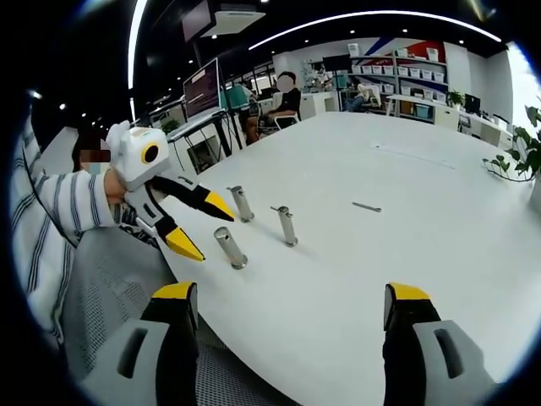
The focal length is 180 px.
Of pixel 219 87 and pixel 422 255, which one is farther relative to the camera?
pixel 219 87

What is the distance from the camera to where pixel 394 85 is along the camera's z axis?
3.477m

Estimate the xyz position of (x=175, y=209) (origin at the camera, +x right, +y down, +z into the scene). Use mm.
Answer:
(-280, 6, 415)

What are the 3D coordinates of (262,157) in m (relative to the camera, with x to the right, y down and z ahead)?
(-0.060, -0.157, 0.552)

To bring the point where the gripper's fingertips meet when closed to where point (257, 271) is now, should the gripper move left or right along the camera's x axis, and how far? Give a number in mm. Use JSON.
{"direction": "left", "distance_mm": 36}

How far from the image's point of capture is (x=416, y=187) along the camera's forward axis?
11.37 inches

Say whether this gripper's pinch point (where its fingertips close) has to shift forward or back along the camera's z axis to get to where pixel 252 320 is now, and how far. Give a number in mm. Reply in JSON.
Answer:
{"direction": "forward", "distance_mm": 46}

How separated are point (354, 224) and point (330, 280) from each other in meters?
0.102

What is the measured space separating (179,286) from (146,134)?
0.563 feet

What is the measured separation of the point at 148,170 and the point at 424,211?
420 millimetres

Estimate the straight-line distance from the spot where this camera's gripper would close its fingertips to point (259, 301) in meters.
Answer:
0.087

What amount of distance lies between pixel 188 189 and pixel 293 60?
6.501 meters

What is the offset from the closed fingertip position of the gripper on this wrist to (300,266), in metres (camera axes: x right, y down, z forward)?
(0.021, 0.015, 0.095)

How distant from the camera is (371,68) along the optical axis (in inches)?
142.31

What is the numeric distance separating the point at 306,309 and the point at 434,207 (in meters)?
0.280

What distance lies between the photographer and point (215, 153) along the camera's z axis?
2.080m

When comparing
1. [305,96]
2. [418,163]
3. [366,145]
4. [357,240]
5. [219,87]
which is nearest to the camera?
[357,240]

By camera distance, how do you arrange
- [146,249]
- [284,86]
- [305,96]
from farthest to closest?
[305,96]
[284,86]
[146,249]

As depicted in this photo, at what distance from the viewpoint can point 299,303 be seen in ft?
0.593

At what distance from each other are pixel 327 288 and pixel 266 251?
10.4 cm

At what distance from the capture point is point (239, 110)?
1.712m

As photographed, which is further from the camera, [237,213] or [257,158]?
[257,158]

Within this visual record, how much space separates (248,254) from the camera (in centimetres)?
25.4

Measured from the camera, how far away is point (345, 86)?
126.01 inches

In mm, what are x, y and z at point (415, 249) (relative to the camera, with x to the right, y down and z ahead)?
(184, 59, 190)

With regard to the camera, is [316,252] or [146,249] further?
[146,249]

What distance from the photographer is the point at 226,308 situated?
18.8 cm
